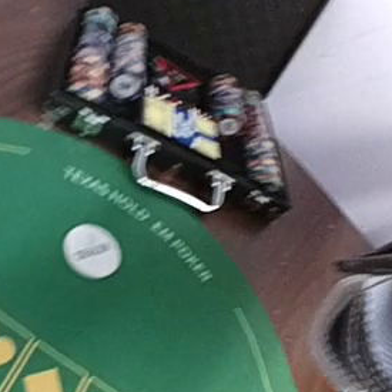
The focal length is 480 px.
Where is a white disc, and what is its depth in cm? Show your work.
Position in the image: (91, 251)
Edges: (79, 225), (105, 277)
Size in the image = sqrt((105 - 79)**2 + (277 - 225)**2) = 58 px
Actual size ~ 4.8 cm
Depth = focal length * actual size / size in the image = 480 * 4.8 / 58 = 39.7 cm
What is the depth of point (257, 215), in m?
0.54
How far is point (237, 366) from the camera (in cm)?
40.2
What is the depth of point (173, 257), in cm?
43.1
